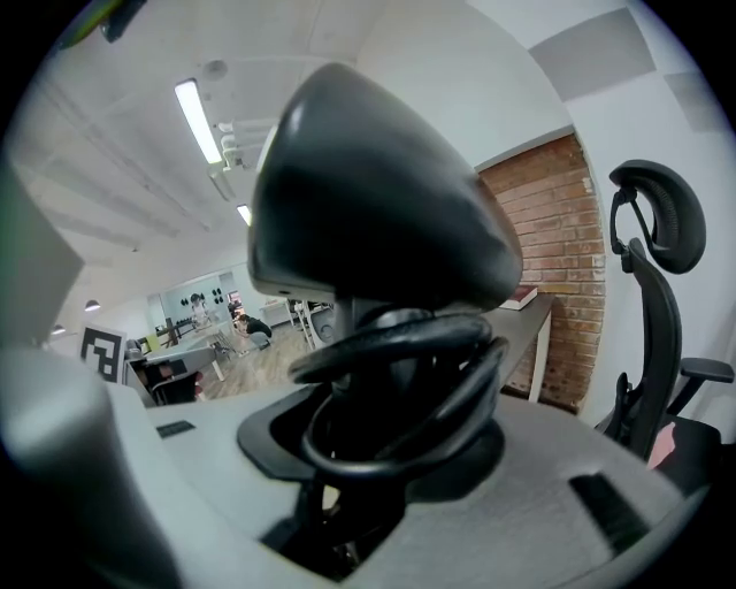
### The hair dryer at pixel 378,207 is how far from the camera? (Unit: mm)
51

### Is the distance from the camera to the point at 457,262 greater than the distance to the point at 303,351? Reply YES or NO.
NO

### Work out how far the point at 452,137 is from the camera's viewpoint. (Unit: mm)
671

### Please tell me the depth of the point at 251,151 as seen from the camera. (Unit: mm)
1488

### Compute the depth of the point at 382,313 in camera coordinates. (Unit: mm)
73

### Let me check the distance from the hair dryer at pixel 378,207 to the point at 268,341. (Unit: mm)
4114

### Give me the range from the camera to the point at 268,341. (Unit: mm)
3350

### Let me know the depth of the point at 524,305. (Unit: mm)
597

